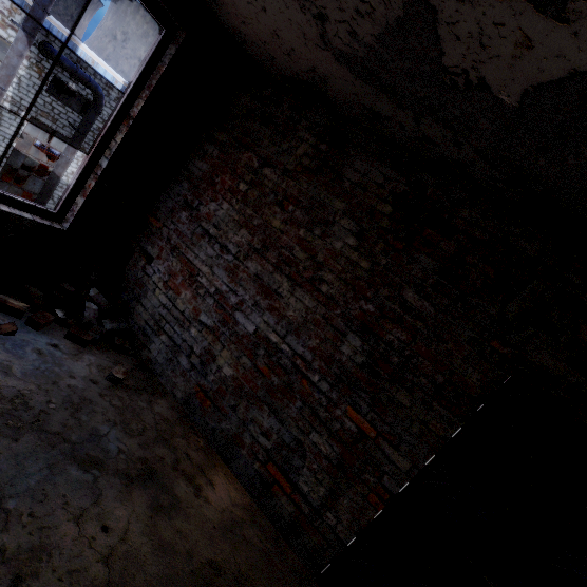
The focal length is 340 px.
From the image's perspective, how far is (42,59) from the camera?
56.7 feet

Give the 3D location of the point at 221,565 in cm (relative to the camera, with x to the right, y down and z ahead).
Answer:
(-49, 185, 222)

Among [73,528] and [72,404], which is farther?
[72,404]

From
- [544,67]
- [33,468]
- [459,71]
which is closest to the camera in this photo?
[544,67]

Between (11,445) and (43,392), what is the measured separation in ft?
1.74

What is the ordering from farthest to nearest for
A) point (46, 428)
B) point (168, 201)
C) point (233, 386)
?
point (168, 201) > point (233, 386) > point (46, 428)

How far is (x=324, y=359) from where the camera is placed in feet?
9.50

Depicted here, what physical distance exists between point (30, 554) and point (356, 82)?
3.49m

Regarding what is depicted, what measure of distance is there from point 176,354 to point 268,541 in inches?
74.9

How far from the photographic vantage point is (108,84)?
20069 mm

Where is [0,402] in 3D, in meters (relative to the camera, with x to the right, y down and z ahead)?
(-1.95, 0.73, 2.16)

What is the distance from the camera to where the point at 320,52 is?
2525 millimetres

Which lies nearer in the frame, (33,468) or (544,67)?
(544,67)

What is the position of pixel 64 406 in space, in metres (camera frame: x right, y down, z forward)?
(-1.73, 0.86, 2.47)

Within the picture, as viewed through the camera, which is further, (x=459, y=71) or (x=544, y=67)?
(x=459, y=71)

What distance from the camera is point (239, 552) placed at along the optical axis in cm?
239

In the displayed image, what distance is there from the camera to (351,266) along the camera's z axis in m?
2.94

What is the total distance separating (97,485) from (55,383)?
0.93 m

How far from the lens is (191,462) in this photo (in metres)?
2.83

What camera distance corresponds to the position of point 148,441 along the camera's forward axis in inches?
107

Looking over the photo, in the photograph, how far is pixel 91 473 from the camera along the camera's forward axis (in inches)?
85.1

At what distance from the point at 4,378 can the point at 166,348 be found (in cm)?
141

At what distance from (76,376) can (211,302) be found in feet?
4.40
